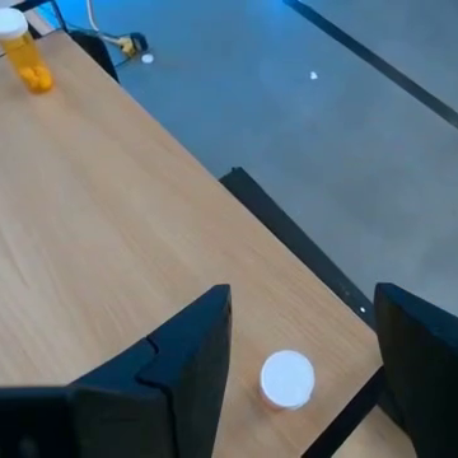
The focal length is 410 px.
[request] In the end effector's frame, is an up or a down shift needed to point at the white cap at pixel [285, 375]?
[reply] You'd move down.
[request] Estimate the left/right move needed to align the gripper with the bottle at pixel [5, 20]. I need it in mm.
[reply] Maybe 201 mm left.
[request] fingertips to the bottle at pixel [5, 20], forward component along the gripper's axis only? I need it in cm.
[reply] Around 22.9 cm forward.
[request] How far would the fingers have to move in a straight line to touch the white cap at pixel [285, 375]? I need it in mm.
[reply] 103 mm away.
